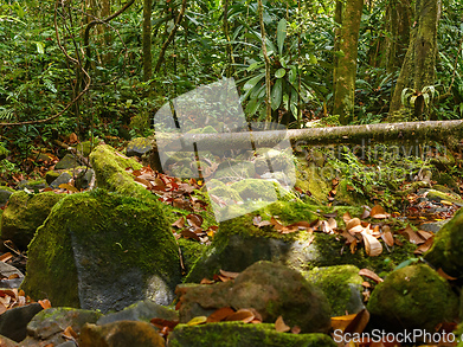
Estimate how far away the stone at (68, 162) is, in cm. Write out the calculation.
Endpoints: (54, 168), (80, 164)
Actual span ≈ 39.3 cm
Apparent span = √((80 - 54)² + (168 - 164)²) = 26 px
Focal length ≈ 420 px
Distance = focal length × actual span / apparent span = 420 × 39.3 / 26 = 634.8 cm
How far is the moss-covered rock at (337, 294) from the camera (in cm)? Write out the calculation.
Endpoints: (306, 279), (363, 279)
Actual span ≈ 27.8 cm
Apparent span = 363 - 306 = 57 px
Distance = focal length × actual span / apparent span = 420 × 27.8 / 57 = 204.8 cm
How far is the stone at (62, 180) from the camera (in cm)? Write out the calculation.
Endpoints: (51, 188), (70, 173)
Actual span ≈ 29.7 cm
Apparent span = √((70 - 51)² + (188 - 173)²) = 24 px
Distance = focal length × actual span / apparent span = 420 × 29.7 / 24 = 519.8 cm
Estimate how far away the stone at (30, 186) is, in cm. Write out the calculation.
Endpoints: (17, 186), (47, 184)
Actual span ≈ 38.3 cm
Apparent span = √((47 - 17)² + (186 - 184)²) = 30 px
Distance = focal length × actual span / apparent span = 420 × 38.3 / 30 = 536.2 cm
